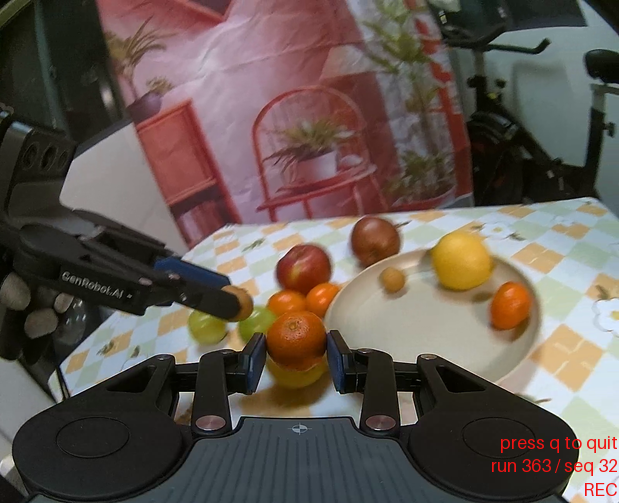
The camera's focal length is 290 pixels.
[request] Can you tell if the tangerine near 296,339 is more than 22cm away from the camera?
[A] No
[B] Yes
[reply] [A] No
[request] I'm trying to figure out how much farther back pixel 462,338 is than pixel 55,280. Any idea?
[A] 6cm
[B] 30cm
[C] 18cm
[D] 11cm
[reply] [D] 11cm
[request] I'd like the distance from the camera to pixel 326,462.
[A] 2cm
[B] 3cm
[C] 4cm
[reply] [C] 4cm
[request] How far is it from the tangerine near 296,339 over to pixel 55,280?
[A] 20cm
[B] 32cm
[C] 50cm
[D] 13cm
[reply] [D] 13cm
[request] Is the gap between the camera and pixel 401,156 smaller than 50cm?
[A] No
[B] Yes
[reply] [A] No
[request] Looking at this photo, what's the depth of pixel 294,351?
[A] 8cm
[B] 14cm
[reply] [B] 14cm
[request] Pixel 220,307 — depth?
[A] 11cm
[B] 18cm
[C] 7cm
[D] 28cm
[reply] [B] 18cm
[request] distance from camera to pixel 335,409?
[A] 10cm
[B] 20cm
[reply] [B] 20cm
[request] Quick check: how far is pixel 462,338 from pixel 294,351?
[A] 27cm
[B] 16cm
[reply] [B] 16cm
